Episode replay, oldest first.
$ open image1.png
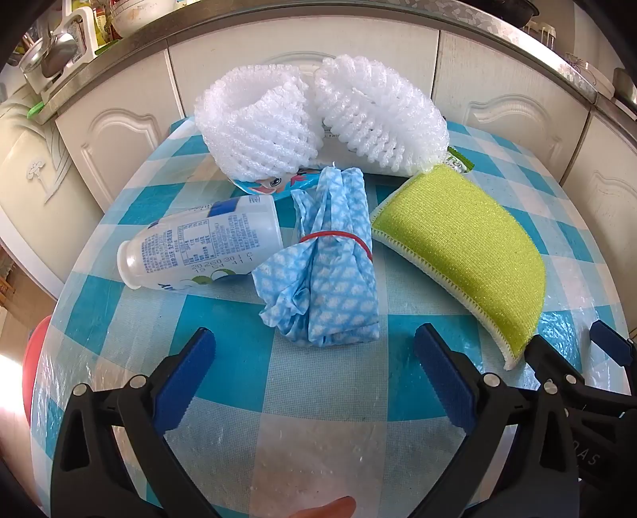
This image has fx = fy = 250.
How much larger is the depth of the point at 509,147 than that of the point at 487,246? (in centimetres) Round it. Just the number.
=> 16
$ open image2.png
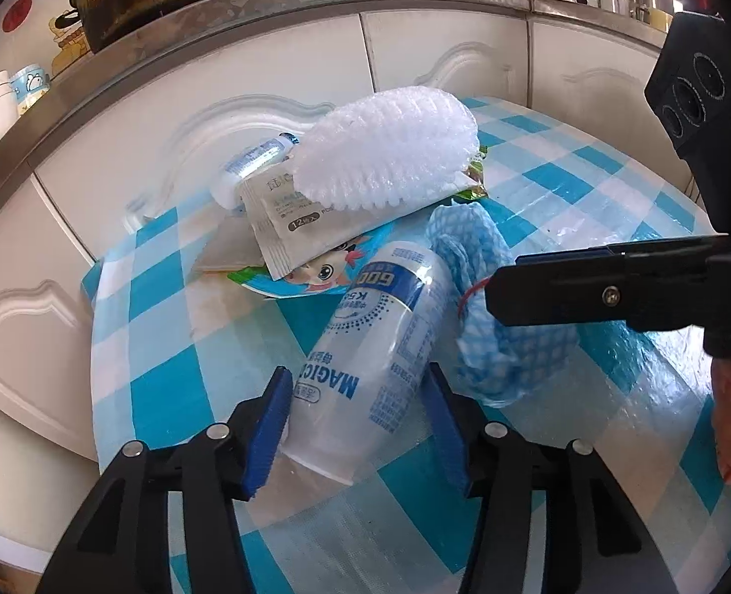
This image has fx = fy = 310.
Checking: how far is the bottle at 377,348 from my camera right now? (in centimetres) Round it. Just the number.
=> 10
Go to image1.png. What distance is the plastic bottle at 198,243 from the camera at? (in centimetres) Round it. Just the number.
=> 10
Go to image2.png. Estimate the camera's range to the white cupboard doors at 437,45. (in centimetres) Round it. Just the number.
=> 32
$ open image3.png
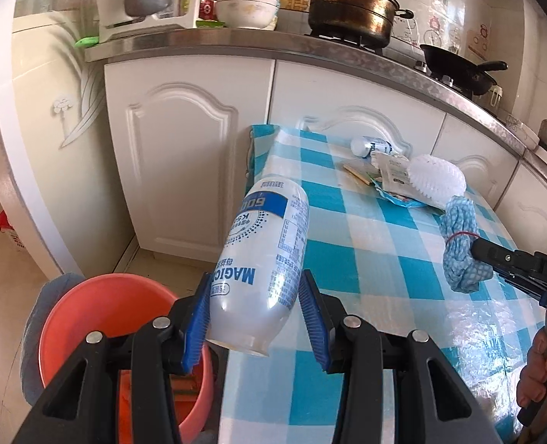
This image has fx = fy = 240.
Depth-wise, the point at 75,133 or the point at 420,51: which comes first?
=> point at 75,133
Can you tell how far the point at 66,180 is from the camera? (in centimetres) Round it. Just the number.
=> 42
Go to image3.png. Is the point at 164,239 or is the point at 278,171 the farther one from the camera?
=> point at 164,239
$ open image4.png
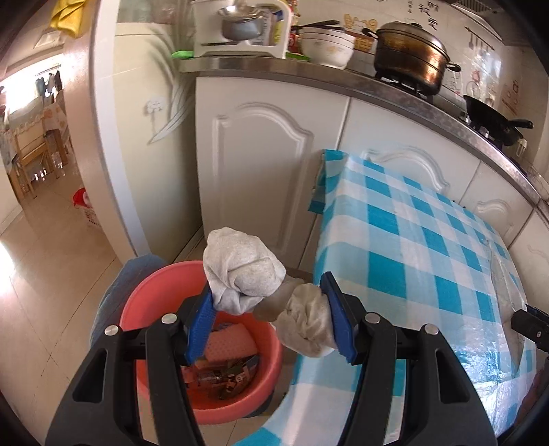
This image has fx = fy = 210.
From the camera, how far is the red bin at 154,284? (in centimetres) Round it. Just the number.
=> 27
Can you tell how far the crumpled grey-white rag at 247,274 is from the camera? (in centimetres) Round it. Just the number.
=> 9
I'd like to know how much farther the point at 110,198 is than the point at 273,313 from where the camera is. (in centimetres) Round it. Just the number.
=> 31
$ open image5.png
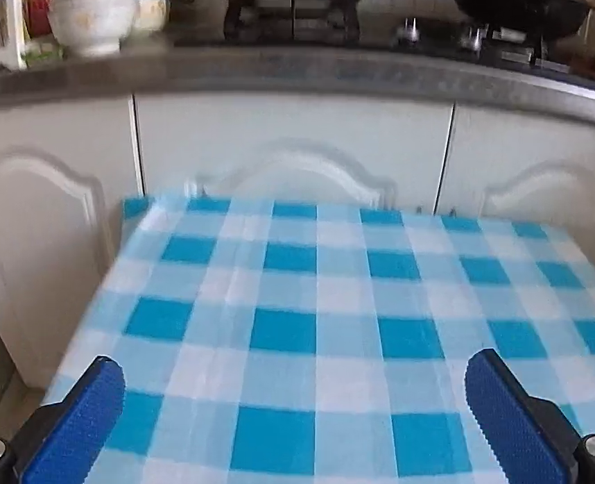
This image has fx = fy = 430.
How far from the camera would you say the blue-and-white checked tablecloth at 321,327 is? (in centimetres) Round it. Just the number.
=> 37
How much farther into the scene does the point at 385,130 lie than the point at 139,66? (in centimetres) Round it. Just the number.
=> 8
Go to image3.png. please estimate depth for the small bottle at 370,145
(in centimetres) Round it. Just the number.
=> 39
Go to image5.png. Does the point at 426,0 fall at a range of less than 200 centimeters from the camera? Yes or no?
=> yes
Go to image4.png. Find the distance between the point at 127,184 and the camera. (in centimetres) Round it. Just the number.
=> 43
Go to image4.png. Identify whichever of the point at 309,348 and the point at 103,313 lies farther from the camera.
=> point at 103,313
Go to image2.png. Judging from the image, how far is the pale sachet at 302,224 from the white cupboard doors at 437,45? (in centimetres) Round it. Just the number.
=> 39
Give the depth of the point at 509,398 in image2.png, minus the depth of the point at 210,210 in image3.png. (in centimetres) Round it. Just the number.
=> -52
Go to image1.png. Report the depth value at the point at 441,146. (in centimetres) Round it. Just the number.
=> 13
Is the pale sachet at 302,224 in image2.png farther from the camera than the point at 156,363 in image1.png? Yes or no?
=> yes
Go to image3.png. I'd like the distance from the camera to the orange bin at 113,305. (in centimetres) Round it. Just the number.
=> 25
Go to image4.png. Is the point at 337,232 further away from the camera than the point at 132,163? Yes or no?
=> no
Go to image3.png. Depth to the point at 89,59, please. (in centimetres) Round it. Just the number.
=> 31
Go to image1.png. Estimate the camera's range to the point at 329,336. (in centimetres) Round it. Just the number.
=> 10
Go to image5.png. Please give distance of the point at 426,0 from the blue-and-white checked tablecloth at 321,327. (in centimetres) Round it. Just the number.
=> 87
